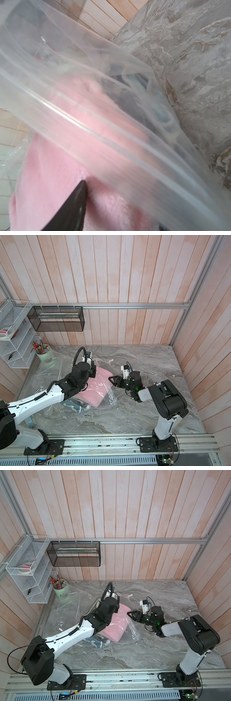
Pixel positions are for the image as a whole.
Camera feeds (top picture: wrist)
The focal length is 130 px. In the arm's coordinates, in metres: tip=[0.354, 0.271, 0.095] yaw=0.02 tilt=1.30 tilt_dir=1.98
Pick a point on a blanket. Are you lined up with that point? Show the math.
Blanket: pixel (48, 180)
Spot straight below the gripper: (122, 187)
Gap right in the picture ≈ -0.060 m
Gap up in the picture ≈ 0.009 m
Picture right, in the arm's axes = (cos(yaw), sin(yaw)) = (cos(0.02), sin(0.02)) = (1.000, 0.020)
Picture up, in the arm's axes = (-sin(yaw), cos(yaw)) = (-0.020, 1.000)
Move = gap right × picture right + gap up × picture up = -0.060 × (1.000, 0.020) + 0.009 × (-0.020, 1.000) = (-0.060, 0.008) m
Goal = tip + move = (0.354, 0.271) + (-0.060, 0.008) = (0.294, 0.279) m
Length of the move = √((-0.060)² + 0.008²) = 0.061 m
Lined up (within 0.02 m)? 0.061 ≥ 0.02, so no
